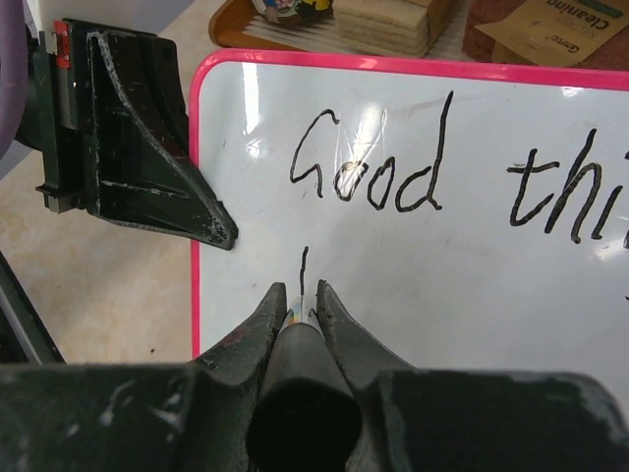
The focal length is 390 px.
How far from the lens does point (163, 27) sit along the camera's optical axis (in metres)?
0.58

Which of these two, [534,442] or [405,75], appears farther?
[405,75]

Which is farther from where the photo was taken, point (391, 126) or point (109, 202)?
point (109, 202)

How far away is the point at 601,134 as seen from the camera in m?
0.14

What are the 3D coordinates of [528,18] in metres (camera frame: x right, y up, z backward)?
(0.174, 0.180, -0.309)

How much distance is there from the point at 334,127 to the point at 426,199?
0.05 meters

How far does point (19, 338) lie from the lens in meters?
0.41

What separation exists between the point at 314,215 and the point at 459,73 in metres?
0.09

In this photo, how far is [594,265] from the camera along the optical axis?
0.15m

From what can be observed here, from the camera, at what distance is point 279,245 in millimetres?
208

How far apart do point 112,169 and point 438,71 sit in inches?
6.92

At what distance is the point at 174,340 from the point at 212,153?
0.712 ft

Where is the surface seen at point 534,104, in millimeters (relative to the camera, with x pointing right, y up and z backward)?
(82, 50, -142)

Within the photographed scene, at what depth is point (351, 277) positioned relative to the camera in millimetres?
194

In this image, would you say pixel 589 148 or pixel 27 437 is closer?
pixel 27 437

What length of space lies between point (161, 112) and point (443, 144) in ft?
0.51

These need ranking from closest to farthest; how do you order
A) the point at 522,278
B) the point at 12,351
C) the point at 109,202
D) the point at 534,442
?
the point at 534,442, the point at 522,278, the point at 109,202, the point at 12,351

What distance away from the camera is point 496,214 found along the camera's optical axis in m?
0.16

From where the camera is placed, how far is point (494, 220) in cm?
15.8

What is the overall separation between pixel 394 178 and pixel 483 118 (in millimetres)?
42

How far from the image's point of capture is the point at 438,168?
0.532 ft

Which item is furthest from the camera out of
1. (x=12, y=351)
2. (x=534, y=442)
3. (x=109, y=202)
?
(x=12, y=351)

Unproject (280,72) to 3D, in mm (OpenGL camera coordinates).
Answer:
(-16, 79, -182)
